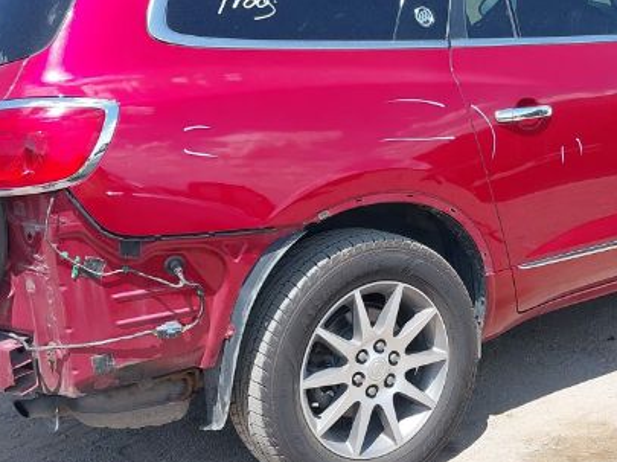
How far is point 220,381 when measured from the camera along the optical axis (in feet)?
10.8

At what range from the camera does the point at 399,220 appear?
3667 millimetres

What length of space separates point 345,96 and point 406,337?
80cm

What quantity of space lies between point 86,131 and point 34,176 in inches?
7.1

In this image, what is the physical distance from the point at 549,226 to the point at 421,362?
688mm

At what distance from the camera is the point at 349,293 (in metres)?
3.36

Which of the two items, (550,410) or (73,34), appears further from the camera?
(550,410)

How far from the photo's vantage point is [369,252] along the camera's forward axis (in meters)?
3.37

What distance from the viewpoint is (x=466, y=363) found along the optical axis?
365 cm

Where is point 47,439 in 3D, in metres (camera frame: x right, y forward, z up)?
(-0.98, 4.30, -0.79)

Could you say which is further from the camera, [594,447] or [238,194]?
[594,447]

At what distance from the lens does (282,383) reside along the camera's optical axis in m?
3.29

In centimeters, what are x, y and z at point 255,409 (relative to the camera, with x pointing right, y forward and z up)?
(-16, 331, -53)

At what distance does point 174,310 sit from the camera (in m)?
3.18

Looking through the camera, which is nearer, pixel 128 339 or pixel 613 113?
pixel 128 339

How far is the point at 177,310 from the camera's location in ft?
10.4

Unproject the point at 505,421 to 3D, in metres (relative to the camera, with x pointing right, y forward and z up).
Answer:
(0.73, 4.07, -0.71)

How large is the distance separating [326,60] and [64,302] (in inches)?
41.4

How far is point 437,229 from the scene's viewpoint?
3722mm

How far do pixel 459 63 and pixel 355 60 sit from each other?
39cm

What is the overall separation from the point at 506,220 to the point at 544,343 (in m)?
1.29
